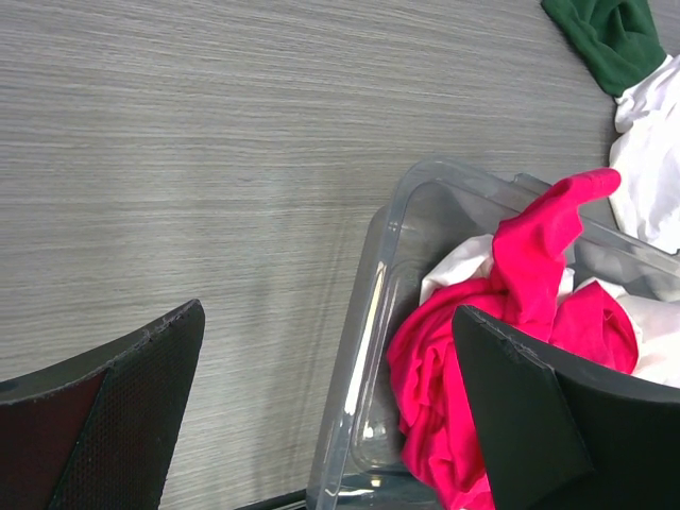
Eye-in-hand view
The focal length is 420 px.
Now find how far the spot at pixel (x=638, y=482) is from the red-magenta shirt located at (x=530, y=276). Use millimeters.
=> ~281 mm
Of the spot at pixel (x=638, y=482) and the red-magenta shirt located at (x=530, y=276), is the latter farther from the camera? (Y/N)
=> Y
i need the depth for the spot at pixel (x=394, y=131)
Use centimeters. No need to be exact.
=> ~37 cm
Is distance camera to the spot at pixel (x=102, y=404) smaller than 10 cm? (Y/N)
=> Y
